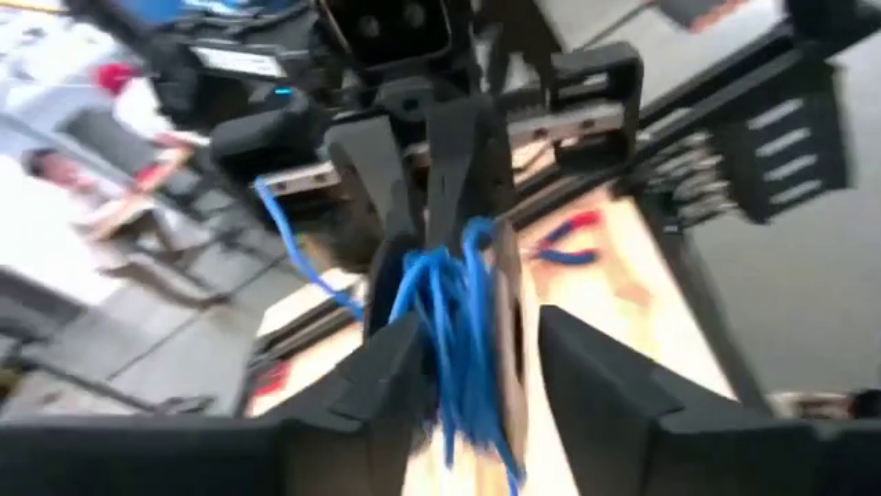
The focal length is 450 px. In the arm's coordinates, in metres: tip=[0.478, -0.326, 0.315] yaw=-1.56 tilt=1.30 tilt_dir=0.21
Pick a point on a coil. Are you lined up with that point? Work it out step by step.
Coil: pixel (454, 331)
Where the gripper would land if lowered vertically: below the picture
Offset right in the picture ~ -0.004 m
Offset up in the picture ~ -0.003 m
Picture right, in the arm's axes = (cos(yaw), sin(yaw)) = (cos(-1.56), sin(-1.56)) = (0.011, -1.000)
Picture up, in the arm's axes = (-sin(yaw), cos(yaw)) = (1.000, 0.011)
Move = offset right * picture right + offset up * picture up = -0.004 * (0.011, -1.000) + (-0.003) * (1.000, 0.011) = (-0.003, 0.004) m
Goal = tip + move = (0.478, -0.326) + (-0.003, 0.004) = (0.475, -0.322) m
Distance to move = sqrt((-0.003)**2 + 0.004**2) = 0.005 m
Lined up (within 0.02 m)? 0.005 < 0.02, so yes
